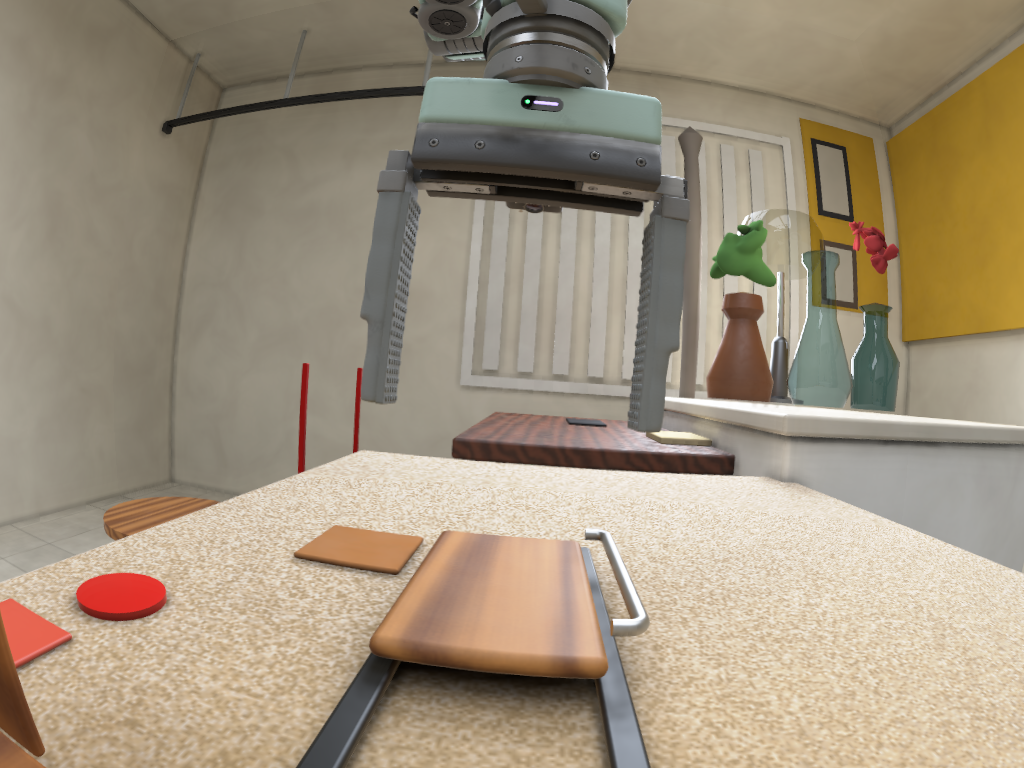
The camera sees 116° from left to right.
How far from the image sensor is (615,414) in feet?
9.400

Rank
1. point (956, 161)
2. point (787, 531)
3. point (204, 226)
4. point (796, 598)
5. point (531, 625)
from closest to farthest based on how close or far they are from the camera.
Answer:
point (531, 625) < point (796, 598) < point (787, 531) < point (956, 161) < point (204, 226)

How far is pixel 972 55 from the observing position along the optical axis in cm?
163.3

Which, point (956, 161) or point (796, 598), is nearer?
point (796, 598)

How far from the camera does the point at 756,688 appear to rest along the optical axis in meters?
0.239

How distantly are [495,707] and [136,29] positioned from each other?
370.9 centimetres

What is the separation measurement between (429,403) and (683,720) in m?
2.770

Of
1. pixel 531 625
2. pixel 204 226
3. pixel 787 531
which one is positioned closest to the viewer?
pixel 531 625

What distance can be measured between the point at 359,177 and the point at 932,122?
12.452ft

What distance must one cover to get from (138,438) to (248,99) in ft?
8.325

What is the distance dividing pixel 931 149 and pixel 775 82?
1.153 metres

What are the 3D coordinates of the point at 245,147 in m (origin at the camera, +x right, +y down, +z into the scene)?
(-1.900, -1.686, 3.003)

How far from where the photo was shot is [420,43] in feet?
8.840

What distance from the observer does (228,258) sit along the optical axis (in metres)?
3.005

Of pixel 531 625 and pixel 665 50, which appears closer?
pixel 531 625

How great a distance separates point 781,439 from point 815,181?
2739 millimetres

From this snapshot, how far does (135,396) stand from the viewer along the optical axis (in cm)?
264.4

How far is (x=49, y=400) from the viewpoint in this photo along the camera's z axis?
1910 mm

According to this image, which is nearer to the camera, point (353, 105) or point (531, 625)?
point (531, 625)

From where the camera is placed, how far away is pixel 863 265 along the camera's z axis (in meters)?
2.759

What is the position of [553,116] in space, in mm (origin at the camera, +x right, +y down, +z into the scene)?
(18, -119, 204)

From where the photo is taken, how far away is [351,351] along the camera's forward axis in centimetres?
295.2

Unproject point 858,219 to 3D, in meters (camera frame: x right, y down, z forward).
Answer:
(2.349, -1.115, 2.758)
